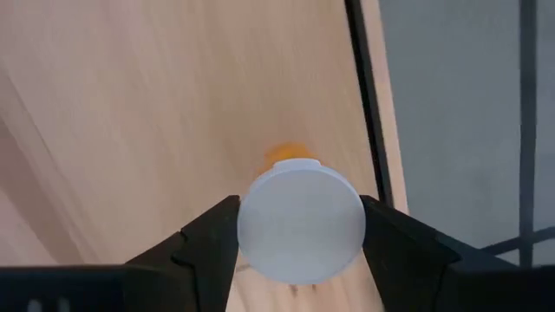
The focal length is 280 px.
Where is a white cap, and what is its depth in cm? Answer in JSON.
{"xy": [301, 221], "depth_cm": 9.4}
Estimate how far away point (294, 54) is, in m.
0.175
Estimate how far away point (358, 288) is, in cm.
28.5
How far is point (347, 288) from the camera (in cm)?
28.3
